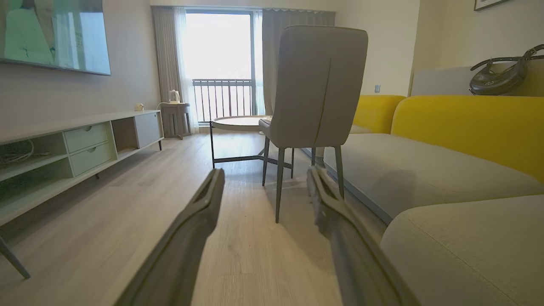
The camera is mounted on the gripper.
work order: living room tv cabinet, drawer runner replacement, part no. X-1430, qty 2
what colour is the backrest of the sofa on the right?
it's a bright mustard yellow.
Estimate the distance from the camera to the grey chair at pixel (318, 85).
92 centimeters
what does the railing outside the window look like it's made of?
dark metal bars
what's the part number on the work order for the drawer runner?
X-1430
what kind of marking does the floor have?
it has a pale wood-grain look with long plank lines.
